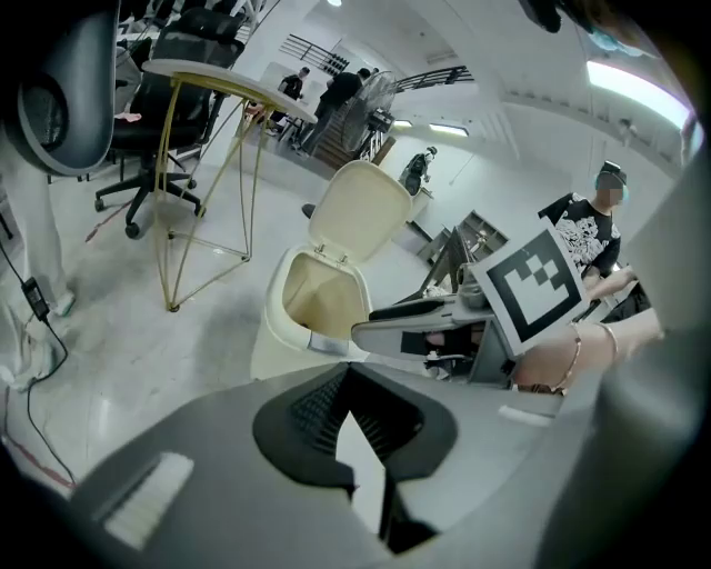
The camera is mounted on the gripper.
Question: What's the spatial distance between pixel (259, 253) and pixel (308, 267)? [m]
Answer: 0.612 m

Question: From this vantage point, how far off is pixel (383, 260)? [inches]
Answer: 75.4 in

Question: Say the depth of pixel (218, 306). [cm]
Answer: 55.8 cm

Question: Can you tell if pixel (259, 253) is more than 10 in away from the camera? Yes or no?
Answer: Yes

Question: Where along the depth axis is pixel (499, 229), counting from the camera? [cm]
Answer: 235.9 cm

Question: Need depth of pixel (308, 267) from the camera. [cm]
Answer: 44.5 cm

